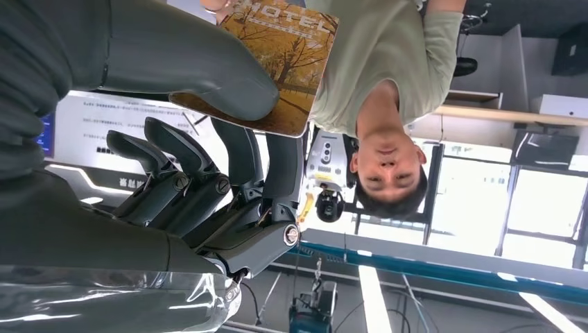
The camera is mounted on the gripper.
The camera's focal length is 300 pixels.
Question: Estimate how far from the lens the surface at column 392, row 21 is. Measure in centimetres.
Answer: approx. 72.2 centimetres

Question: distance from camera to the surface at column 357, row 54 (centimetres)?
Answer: approx. 72.7 centimetres

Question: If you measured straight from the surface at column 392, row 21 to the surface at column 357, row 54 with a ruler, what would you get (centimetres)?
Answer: approx. 11.6 centimetres

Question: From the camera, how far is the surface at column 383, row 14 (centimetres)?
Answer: approx. 72.0 centimetres

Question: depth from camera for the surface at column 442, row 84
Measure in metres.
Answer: approx. 0.743 metres

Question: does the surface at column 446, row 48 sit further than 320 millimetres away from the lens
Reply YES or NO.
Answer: YES

